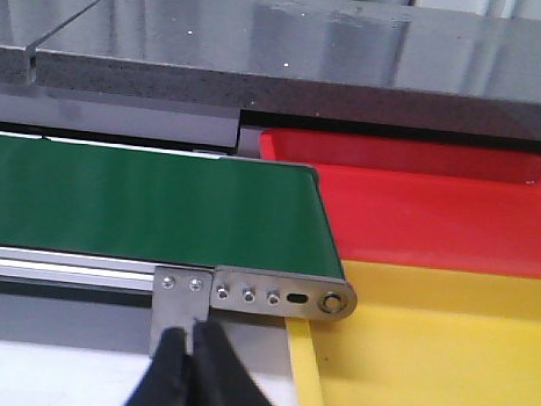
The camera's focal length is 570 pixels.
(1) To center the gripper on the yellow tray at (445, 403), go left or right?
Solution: Right, I think.
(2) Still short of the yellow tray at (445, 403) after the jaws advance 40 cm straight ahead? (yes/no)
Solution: no
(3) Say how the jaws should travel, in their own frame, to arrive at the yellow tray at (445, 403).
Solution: Go 14.7 cm to the right, 15.2 cm down and 18.1 cm forward.
